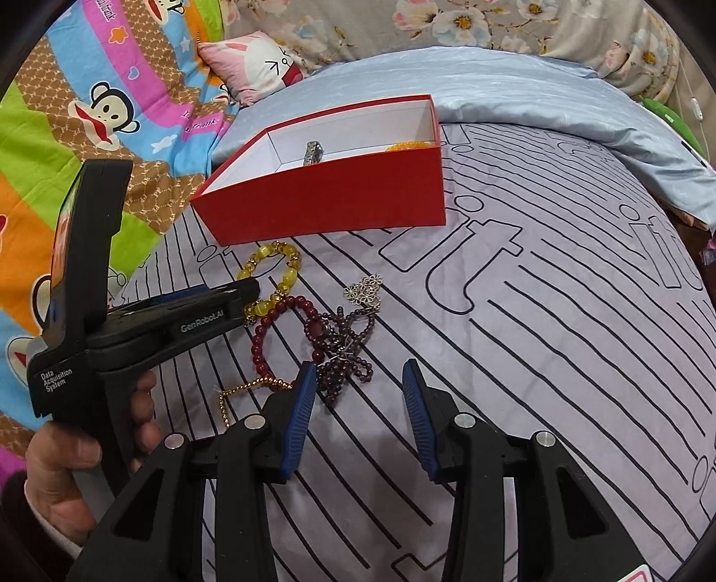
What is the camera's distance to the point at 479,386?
130 mm

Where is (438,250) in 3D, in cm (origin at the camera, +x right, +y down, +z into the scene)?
(5.6, -3.6, 18.9)

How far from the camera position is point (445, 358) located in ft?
0.474

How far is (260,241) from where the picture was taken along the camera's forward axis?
0.252m

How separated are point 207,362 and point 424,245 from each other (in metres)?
0.183

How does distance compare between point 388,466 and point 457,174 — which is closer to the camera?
point 388,466

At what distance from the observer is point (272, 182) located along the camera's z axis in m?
0.191

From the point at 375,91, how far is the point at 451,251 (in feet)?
1.418

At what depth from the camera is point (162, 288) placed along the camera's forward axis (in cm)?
25.4

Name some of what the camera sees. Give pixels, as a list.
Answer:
- gold bead chain [251,390]
- purple bead strand [345,358]
- dark red bead bracelet [280,336]
- silver flower chain [365,289]
- pink pillow [255,67]

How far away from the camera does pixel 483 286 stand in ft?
0.536

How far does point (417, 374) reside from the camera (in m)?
0.108

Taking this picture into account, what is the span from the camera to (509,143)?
26.6cm

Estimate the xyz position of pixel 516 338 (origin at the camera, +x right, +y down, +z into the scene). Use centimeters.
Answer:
(8.8, 2.1, 13.8)

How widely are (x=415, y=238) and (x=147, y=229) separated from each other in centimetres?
45.1

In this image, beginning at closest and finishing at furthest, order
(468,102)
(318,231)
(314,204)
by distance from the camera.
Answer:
(314,204) < (318,231) < (468,102)

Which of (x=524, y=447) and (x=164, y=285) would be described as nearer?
(x=524, y=447)

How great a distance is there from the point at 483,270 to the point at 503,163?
6.30 inches
